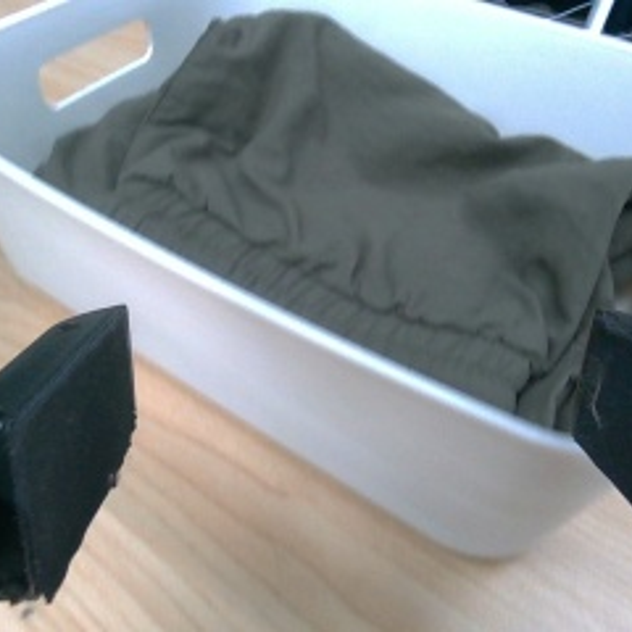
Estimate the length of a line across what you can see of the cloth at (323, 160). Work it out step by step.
Real size ≈ 20.7 cm
Edge pixels: (161, 86), (611, 291)
Size in the image = √((611 − 161)² + (291 − 86)²) = 494 px
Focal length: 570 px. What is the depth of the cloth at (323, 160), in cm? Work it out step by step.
Distance = focal length × real size ÷ size in the image = 570 × 20.7 ÷ 494 = 23.9 cm
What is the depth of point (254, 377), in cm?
17.6
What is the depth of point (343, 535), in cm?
19.6
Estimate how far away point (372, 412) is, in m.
0.147
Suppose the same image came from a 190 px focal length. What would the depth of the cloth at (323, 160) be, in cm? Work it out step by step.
Distance = focal length × real size ÷ size in the image = 190 × 20.7 ÷ 494 = 8.0 cm
